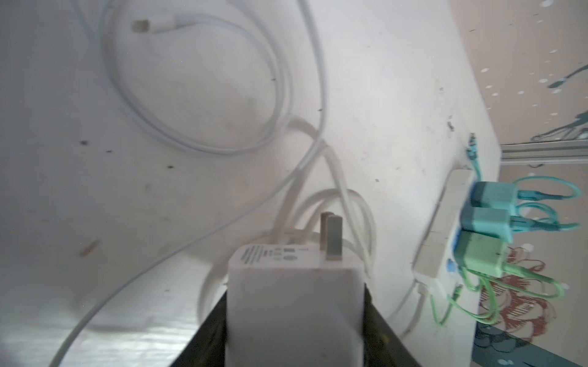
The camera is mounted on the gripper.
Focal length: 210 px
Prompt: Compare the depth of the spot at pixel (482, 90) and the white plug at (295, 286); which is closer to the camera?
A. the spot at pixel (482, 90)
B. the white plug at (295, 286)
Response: B

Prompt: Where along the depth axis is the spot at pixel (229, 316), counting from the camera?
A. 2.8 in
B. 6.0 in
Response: A

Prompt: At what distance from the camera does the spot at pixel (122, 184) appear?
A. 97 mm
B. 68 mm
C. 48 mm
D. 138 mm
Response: A

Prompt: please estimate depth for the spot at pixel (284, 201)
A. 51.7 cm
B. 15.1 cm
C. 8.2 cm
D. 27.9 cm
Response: B

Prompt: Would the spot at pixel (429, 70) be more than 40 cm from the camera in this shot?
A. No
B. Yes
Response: A

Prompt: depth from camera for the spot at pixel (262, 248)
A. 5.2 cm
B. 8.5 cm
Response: B

